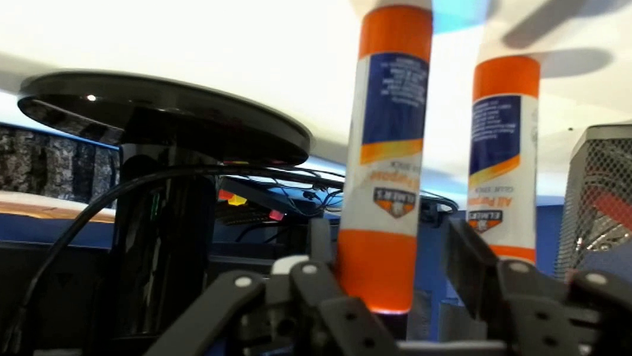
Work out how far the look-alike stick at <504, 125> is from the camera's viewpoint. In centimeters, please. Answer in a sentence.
I'd say 18.3 centimetres.

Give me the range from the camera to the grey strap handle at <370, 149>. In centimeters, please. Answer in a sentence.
I can't see the grey strap handle here.

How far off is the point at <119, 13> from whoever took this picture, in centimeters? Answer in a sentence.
That's 18.9 centimetres.

